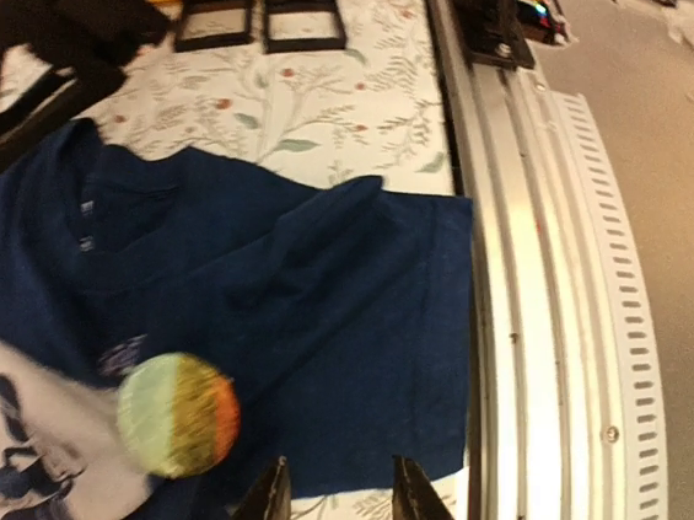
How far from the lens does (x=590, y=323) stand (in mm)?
229

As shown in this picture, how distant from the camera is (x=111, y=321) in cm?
20.2

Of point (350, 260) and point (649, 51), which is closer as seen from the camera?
point (350, 260)

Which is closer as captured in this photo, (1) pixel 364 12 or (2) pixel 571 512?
(2) pixel 571 512

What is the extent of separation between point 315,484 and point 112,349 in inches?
4.94

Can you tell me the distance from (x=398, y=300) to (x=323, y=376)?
2.25 inches

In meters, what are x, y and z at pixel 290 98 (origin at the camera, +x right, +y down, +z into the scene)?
(-0.040, -0.115, 0.284)

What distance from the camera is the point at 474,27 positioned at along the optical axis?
1.087 ft

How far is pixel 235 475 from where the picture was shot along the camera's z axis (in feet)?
0.582

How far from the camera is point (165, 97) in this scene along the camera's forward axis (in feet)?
0.913

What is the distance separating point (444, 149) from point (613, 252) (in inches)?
5.56

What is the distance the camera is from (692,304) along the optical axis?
0.242 metres

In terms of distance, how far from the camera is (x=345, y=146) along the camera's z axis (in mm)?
269

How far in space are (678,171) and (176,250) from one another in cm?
41.9

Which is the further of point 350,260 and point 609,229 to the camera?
point 609,229

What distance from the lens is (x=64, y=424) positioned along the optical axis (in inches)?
6.61

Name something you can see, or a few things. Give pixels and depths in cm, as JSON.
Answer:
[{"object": "brooch", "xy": [178, 416], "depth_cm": 12.6}]

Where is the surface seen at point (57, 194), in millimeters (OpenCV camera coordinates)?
(-193, -44, 232)
